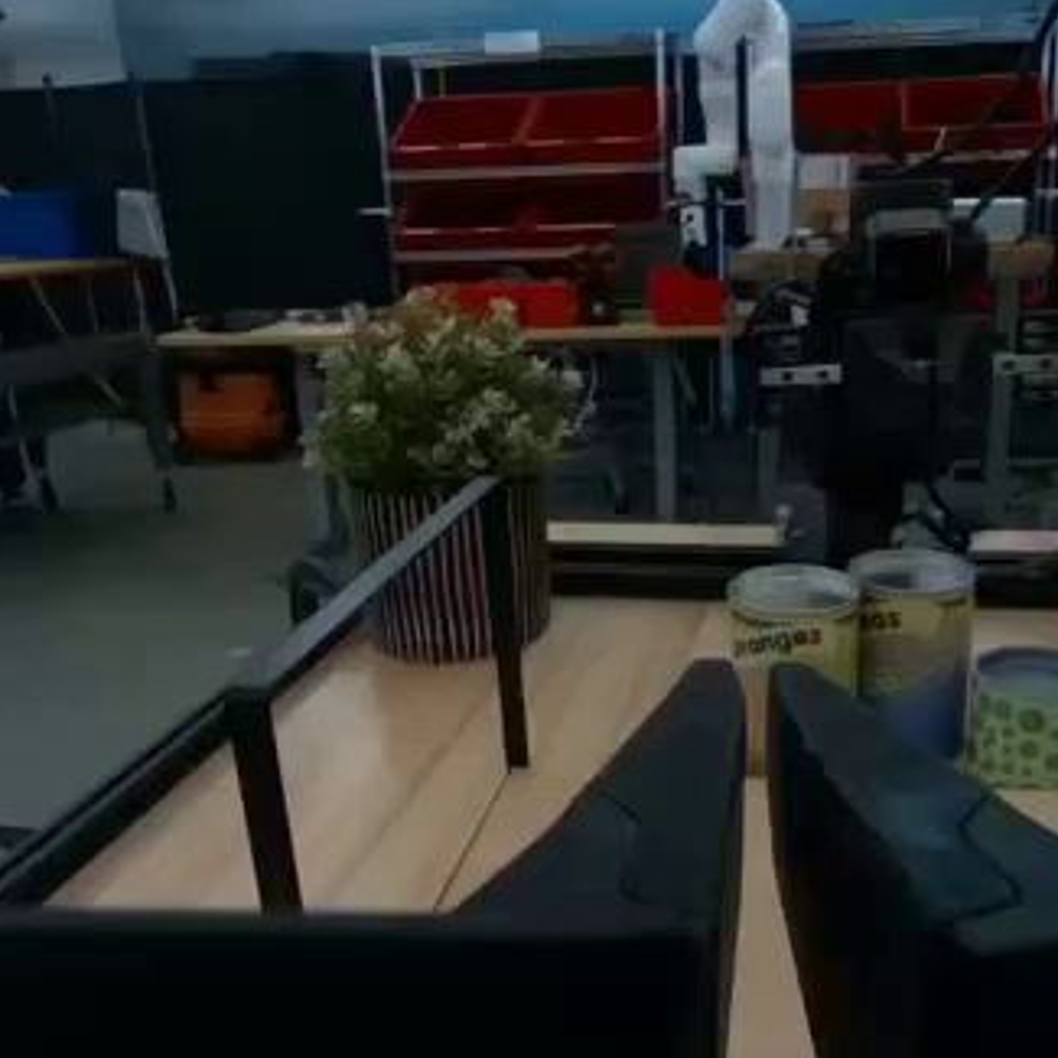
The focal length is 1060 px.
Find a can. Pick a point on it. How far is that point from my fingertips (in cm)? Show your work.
Where the fingertips would meet: at (773, 723), depth ≈ 11.0 cm
Can: at (916, 581), depth ≈ 55.1 cm
Ahead = object depth - fingertip depth = 55.1 - 11.0 = 44.1 cm
Right of the fingertips ≈ 11.6 cm
Down from the fingertips ≈ 0.3 cm
Distance = √(ahead² + right² + down²) = √(44.1² + 11.6² + 0.3²) = 45.6 cm
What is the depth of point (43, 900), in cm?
45.6
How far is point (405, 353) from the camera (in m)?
0.658
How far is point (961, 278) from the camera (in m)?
0.607
